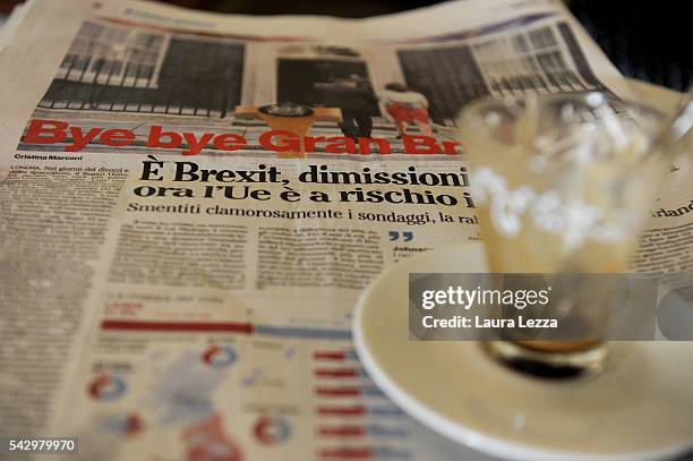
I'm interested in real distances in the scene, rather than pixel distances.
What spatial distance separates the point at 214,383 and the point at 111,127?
0.85ft

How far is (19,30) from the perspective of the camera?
60 centimetres

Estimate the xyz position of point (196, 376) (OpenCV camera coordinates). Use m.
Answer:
(-0.06, 0.06, 0.30)

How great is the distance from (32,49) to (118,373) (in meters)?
0.37

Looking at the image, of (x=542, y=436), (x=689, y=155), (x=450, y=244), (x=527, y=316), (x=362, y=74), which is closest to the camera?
(x=542, y=436)

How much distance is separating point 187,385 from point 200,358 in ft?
0.05

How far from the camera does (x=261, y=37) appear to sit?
25.8 inches

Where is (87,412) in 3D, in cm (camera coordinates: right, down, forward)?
(-10, 7, 28)

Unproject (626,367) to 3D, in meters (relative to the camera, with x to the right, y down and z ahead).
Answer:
(0.11, 0.06, 0.31)

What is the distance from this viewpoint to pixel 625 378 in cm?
30

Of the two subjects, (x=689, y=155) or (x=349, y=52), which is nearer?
(x=689, y=155)

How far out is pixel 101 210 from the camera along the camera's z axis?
0.41 meters

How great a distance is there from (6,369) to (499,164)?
0.21 meters

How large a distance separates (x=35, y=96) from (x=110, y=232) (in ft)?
0.63

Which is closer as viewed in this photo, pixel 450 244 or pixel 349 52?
pixel 450 244

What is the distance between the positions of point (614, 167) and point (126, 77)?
41 centimetres

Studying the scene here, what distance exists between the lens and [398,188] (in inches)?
17.8

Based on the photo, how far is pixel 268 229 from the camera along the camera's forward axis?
40 centimetres

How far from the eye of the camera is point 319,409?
11.7 inches

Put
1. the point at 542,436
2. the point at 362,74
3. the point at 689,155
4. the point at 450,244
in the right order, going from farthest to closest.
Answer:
the point at 362,74, the point at 689,155, the point at 450,244, the point at 542,436

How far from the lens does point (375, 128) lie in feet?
1.73

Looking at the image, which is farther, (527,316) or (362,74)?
(362,74)

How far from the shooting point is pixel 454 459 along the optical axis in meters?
0.28
